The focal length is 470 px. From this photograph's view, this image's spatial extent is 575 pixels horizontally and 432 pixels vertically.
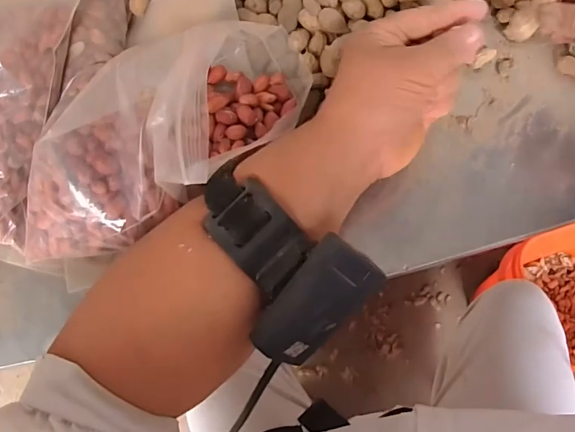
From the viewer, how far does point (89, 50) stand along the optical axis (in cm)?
32.4

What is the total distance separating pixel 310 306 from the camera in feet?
0.72

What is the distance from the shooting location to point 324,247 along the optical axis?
22.1cm

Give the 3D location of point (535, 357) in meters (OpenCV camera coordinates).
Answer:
(0.299, 0.180, 0.498)

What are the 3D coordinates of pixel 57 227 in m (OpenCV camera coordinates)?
(-0.154, 0.007, 0.281)

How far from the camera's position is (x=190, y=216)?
0.798 ft

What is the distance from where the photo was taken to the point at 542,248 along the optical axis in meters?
0.91

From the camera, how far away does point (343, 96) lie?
0.813 feet

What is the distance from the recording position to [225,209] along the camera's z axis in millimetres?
233

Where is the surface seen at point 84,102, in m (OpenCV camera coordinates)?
(-0.125, -0.065, 0.255)

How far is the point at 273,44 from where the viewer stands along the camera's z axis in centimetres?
31.4

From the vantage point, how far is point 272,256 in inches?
9.30
